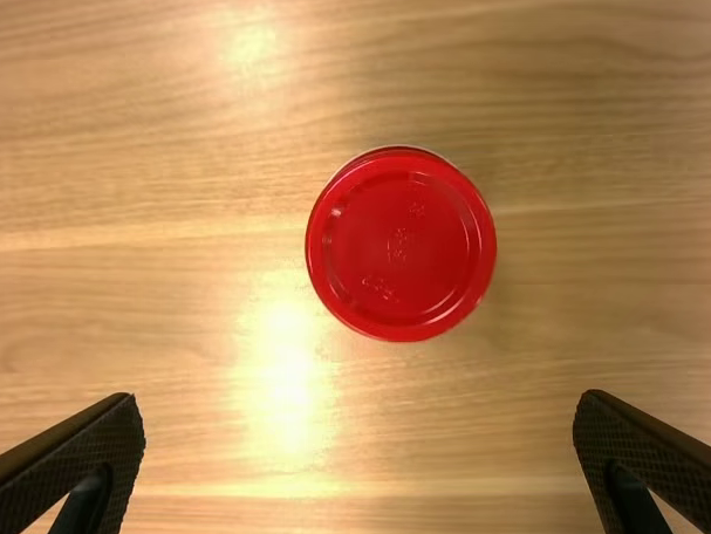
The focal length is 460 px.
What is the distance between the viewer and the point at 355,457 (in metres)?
0.278

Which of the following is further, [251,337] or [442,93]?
[251,337]

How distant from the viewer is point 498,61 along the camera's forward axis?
242 mm

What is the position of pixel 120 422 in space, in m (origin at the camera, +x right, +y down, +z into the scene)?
(-0.039, 0.026, 0.075)

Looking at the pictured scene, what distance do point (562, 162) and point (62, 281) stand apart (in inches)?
11.83

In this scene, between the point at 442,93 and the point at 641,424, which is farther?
the point at 442,93

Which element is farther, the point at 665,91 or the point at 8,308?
the point at 8,308

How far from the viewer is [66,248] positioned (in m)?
0.275

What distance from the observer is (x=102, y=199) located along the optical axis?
0.882ft

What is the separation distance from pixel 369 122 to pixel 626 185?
14.3 cm

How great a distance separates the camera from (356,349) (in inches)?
10.59

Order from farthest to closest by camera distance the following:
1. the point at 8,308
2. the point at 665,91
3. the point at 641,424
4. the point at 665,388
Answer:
the point at 8,308 > the point at 665,388 > the point at 665,91 > the point at 641,424

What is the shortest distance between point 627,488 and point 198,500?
0.941 ft

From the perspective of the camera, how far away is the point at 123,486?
2.98 inches

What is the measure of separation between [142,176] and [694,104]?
0.305 metres

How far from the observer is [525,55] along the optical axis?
0.241 metres

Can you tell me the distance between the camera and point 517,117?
0.245m

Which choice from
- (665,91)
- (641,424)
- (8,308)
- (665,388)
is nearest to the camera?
(641,424)

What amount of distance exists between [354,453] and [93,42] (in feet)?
0.932

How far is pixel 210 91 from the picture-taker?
0.839ft

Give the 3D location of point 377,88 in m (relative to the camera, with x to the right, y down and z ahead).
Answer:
(0.012, -0.097, 0.249)

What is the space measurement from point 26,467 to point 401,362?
0.724 ft

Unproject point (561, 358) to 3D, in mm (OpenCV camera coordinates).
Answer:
(117, 52, 261)
